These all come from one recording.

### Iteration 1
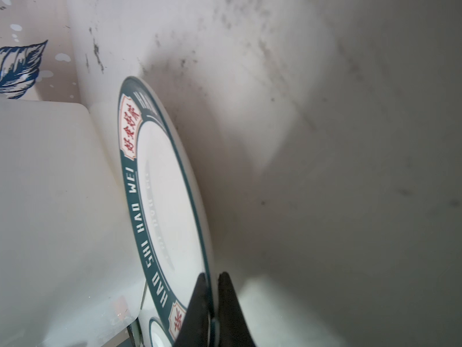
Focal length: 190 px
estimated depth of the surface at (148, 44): 13.0 cm
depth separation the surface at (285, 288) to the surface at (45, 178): 15.1 cm
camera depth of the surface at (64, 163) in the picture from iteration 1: 26.6 cm

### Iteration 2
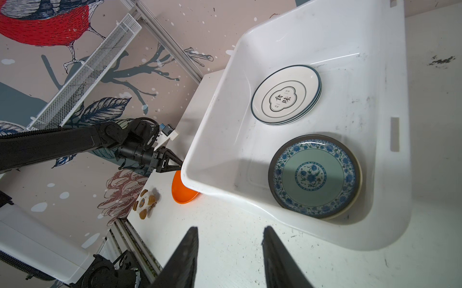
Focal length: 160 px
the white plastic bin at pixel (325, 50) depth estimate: 40.6 cm
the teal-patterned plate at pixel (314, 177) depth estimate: 30.1 cm
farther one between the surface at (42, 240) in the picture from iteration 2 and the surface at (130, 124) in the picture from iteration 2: the surface at (130, 124) in the picture from iteration 2
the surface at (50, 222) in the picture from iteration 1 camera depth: 20.5 cm
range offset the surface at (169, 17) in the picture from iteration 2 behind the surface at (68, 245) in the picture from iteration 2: 30.4 cm
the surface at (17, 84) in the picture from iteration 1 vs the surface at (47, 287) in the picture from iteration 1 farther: the surface at (17, 84) in the picture from iteration 1
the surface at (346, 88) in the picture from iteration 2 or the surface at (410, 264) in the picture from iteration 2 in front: the surface at (410, 264) in the picture from iteration 2
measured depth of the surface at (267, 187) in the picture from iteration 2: 35.9 cm
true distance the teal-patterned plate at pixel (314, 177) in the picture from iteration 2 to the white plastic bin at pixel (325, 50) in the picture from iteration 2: 30.8 cm
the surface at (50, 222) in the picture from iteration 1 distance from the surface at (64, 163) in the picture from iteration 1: 9.7 cm
